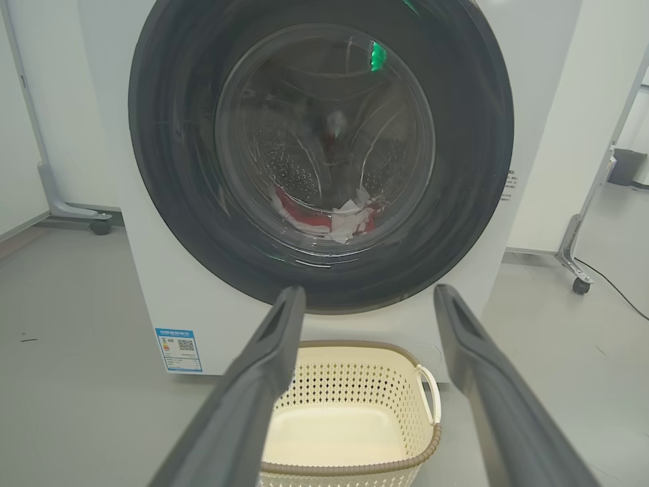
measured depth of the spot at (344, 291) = 46.4 cm.
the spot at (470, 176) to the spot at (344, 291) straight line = 22.6 cm.
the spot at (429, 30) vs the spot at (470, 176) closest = The spot at (429, 30).
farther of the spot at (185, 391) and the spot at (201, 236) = The spot at (185, 391).
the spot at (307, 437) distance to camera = 50.9 cm.
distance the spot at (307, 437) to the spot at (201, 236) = 34.5 cm.
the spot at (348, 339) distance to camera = 54.9 cm.
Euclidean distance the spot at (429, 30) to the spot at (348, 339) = 44.3 cm.
